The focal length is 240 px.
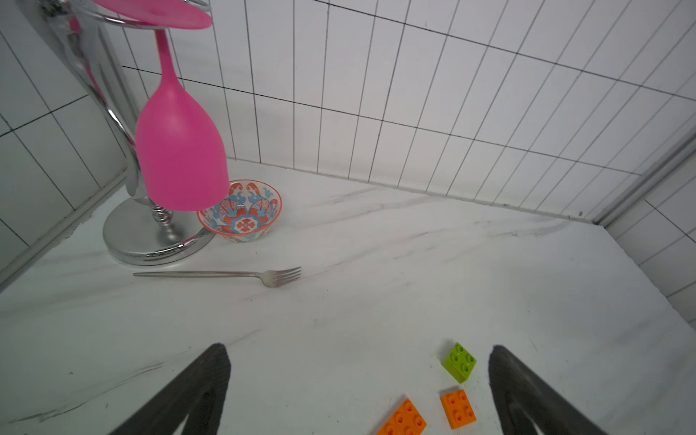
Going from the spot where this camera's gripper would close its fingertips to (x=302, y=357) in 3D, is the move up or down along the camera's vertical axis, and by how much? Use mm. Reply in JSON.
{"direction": "down", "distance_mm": 113}

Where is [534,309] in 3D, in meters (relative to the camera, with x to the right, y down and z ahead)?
(0.301, 0.147, 0.423)

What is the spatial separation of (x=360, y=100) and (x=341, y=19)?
12.6 centimetres

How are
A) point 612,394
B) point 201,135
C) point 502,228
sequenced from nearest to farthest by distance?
point 201,135 → point 612,394 → point 502,228

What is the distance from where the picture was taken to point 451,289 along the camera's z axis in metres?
0.416

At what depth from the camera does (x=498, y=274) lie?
1.510 feet

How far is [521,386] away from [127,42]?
0.686 m

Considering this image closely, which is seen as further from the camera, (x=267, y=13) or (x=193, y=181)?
(x=267, y=13)

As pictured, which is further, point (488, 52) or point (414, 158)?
point (414, 158)

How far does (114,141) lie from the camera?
496 mm

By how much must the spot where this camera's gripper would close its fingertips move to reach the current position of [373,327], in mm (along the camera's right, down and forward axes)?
(19, 95, 253)

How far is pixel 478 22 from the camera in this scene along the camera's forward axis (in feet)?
1.332

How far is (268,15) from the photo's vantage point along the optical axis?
1.343 ft

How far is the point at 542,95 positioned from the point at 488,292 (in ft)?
1.226

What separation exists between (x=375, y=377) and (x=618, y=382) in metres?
0.372

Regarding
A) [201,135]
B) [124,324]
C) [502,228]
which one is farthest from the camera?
[502,228]

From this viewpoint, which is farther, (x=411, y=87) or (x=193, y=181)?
(x=411, y=87)

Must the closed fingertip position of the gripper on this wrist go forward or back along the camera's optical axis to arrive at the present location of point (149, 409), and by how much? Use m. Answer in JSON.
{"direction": "back", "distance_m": 0.029}

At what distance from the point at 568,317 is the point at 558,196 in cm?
33.7

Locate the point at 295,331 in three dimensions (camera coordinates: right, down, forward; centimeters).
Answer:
(-8.5, 14.0, 32.2)

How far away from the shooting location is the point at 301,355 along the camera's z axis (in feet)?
1.003

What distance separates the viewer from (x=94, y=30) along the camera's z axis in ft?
0.755

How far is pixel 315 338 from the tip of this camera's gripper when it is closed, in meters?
0.254

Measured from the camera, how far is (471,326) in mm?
378

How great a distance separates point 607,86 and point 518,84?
0.557 feet

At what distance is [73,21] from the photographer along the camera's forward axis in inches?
8.50

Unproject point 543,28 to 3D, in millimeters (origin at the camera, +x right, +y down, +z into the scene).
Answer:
(306, -298, 408)
